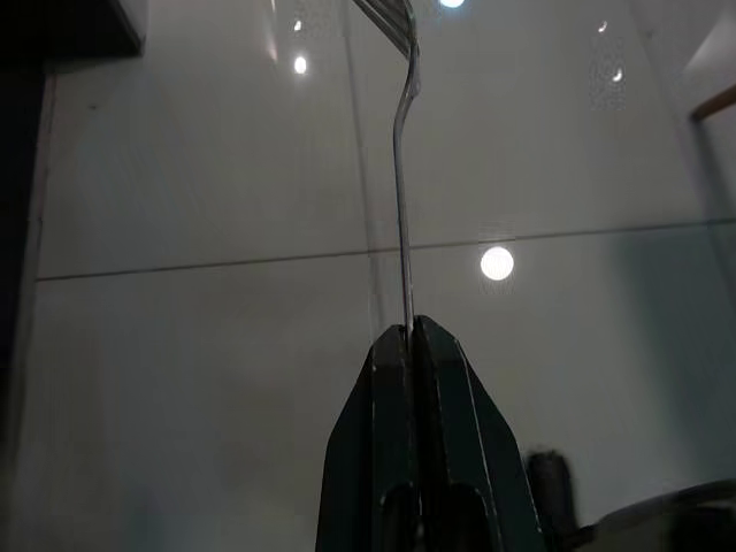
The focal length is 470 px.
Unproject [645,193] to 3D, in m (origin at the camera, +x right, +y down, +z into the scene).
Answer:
(0.498, -0.149, 0.846)

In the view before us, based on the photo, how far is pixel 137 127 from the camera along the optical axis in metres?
0.807

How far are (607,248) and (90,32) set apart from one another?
97.7 centimetres

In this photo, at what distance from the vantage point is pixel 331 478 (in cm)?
7.1

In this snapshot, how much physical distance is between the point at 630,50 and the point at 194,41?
863mm

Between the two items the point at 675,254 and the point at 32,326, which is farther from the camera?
the point at 675,254

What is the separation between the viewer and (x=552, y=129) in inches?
33.87

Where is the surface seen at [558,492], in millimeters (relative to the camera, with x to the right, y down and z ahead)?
(249, 288, 620)

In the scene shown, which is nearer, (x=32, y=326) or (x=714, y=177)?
(x=32, y=326)

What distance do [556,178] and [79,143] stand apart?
0.824m

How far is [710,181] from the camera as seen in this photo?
2.866 feet

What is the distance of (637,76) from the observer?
935 mm

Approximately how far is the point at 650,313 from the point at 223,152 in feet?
2.552

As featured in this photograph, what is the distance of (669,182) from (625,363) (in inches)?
14.14

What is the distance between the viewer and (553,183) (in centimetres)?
82.6

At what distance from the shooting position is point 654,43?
38.46 inches

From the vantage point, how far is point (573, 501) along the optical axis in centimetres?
63.3

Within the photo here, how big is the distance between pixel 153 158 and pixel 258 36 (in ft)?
0.983

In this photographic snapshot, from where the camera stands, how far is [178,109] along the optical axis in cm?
81.8

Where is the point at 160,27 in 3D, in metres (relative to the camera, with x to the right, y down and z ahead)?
(-0.385, -0.454, 0.850)
